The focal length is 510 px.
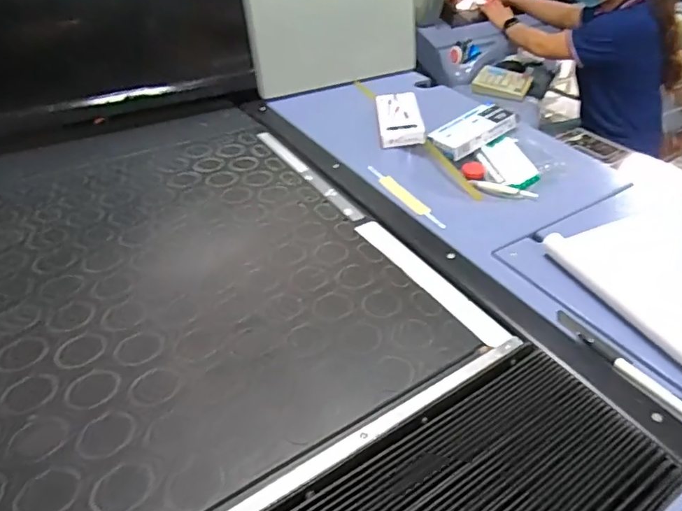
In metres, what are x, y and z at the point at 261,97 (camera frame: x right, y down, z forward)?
(-0.149, -0.310, 1.038)

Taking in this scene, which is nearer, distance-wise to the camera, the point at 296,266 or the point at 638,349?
the point at 638,349

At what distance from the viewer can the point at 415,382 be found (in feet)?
1.546

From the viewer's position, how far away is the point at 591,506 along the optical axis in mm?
374

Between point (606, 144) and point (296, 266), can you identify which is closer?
point (296, 266)

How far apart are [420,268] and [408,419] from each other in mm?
206

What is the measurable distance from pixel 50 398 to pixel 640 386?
51.8 centimetres

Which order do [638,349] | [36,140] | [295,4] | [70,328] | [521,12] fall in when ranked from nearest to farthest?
1. [638,349]
2. [70,328]
3. [36,140]
4. [295,4]
5. [521,12]

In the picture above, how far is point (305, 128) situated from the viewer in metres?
0.932

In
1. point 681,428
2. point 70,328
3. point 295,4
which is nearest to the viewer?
point 681,428

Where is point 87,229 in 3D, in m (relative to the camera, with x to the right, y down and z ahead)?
(-0.309, -0.033, 0.704)

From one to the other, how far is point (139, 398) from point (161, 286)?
0.153m

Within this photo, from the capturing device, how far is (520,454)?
0.416 meters

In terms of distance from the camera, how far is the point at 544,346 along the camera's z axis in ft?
1.589

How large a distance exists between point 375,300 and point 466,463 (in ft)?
0.661

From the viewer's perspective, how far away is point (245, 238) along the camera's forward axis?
0.672m

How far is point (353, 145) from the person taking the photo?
0.865m

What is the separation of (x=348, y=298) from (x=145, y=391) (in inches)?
8.10

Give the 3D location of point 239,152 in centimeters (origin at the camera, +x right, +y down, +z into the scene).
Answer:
(-15.7, -16.7, 86.3)

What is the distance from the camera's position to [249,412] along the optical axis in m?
0.462

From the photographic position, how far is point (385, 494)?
0.398 meters

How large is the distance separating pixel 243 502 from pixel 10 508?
6.45 inches
